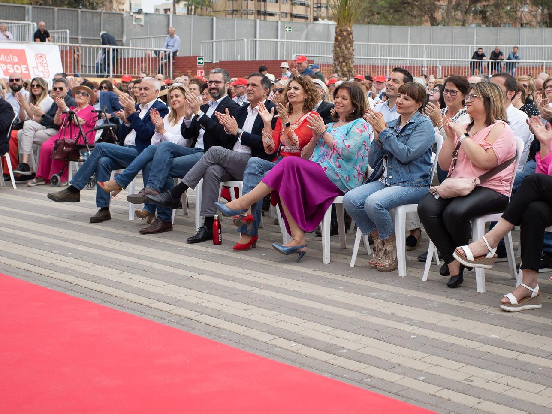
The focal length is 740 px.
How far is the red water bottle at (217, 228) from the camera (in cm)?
723.4
